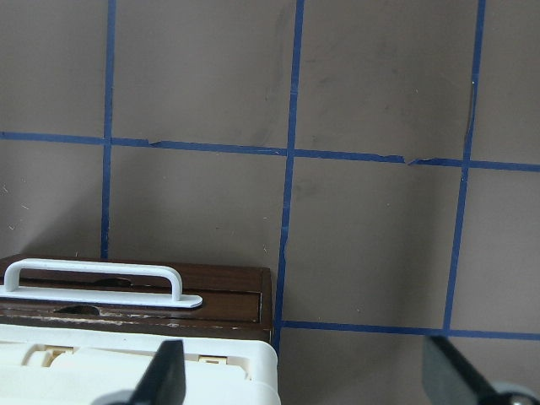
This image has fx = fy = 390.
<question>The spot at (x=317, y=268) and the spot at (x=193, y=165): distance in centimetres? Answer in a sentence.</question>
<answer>A straight line from the spot at (x=317, y=268) to the spot at (x=193, y=165) would be 21.8 centimeters long.</answer>
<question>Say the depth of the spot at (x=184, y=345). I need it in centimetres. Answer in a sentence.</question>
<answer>From where the picture was taken, the spot at (x=184, y=345) is about 31.4 centimeters away.</answer>
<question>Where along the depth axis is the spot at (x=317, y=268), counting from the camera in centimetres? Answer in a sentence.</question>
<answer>The distance between the lens and the spot at (x=317, y=268) is 53.4 centimeters.</answer>
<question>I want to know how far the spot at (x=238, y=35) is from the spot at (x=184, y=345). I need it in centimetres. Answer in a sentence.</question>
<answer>Measured in 3D, the distance from the spot at (x=238, y=35) to the spot at (x=184, y=345) is 37.9 centimeters.</answer>
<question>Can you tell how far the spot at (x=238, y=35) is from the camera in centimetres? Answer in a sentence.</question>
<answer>Along the camera's viewing axis, the spot at (x=238, y=35) is 50.2 centimeters out.</answer>
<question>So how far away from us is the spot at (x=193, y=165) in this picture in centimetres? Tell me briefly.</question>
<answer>The depth of the spot at (x=193, y=165) is 51.9 centimeters.</answer>
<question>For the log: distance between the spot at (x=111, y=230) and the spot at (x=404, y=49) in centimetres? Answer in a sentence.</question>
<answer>The segment joining the spot at (x=111, y=230) and the spot at (x=404, y=49) has a length of 45.6 centimeters.</answer>
